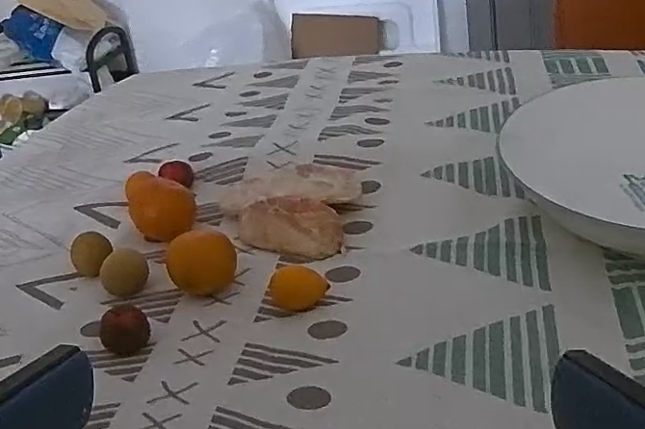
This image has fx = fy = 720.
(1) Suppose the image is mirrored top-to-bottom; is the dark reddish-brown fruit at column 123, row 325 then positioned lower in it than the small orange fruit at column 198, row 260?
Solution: no
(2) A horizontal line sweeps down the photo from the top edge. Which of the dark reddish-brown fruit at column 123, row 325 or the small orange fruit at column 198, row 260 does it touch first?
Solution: the small orange fruit
